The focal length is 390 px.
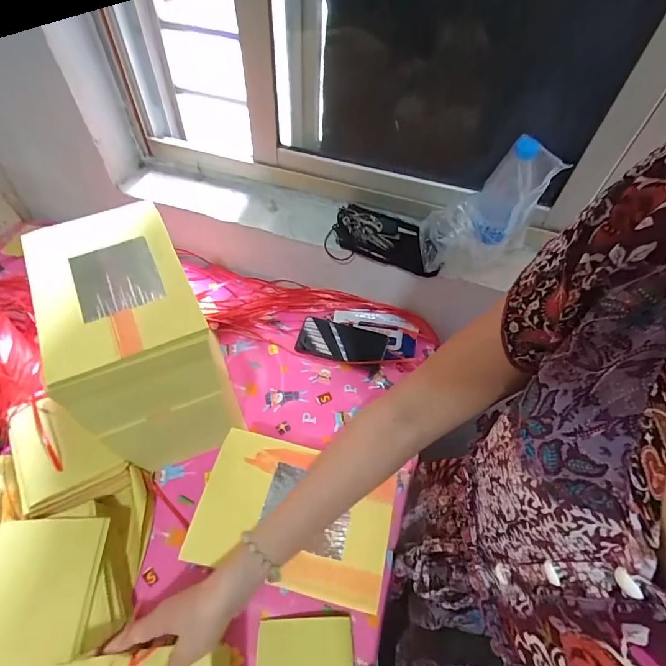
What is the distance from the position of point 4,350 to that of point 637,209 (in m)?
0.809

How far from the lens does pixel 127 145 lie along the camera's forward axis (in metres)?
0.862

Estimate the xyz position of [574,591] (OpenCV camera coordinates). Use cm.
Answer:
(12.9, 13.8, 20.8)

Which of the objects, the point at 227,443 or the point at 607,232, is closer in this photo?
the point at 607,232

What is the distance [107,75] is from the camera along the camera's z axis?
778 millimetres

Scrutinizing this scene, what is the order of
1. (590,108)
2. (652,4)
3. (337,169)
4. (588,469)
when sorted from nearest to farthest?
(588,469)
(652,4)
(590,108)
(337,169)

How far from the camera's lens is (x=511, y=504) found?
25.1cm

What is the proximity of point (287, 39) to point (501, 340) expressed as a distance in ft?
3.957

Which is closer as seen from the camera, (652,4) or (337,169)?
(652,4)

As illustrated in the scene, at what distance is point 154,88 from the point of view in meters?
0.906

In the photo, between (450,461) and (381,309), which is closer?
(450,461)

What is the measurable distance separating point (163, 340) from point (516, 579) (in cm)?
37.3

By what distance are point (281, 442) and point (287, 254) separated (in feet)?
1.336

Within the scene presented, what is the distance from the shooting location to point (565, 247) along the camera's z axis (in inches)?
9.71

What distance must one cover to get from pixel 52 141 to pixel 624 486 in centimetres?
100.8

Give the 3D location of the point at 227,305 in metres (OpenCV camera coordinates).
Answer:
(-0.211, -0.054, 0.777)

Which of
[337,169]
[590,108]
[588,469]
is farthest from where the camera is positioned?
[337,169]

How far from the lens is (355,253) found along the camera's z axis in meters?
0.717

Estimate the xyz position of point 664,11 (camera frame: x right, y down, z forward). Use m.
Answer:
(0.373, -0.362, 0.438)

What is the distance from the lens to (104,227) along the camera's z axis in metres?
0.498

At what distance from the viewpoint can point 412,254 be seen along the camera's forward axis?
70.5 centimetres

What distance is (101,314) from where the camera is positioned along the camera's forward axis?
44.2 cm

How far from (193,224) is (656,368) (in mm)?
820
